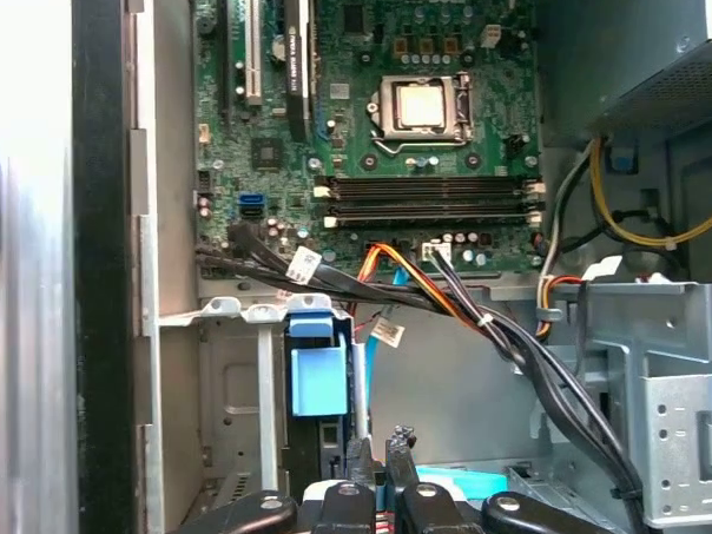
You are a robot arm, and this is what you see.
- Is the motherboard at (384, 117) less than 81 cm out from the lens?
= Yes.
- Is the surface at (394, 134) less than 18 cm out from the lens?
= No.
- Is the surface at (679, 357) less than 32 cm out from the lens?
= Yes.
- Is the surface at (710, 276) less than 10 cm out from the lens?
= No.
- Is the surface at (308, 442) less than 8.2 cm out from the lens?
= No.
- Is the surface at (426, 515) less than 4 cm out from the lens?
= No.
